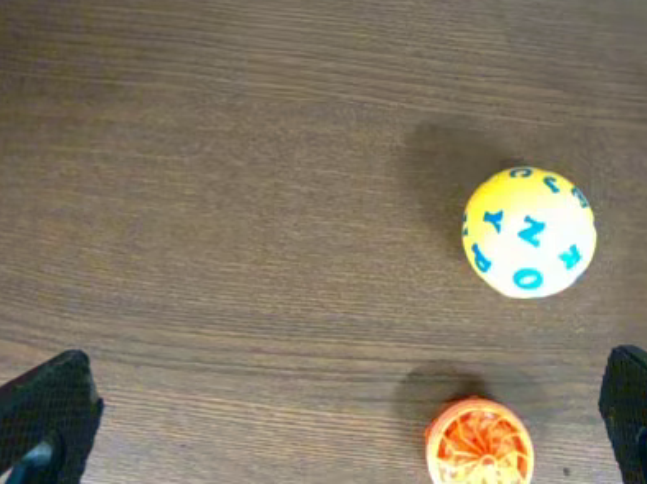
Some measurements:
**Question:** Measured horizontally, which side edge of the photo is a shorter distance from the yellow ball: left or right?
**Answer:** Right.

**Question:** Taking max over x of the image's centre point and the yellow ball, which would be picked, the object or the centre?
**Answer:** The object.

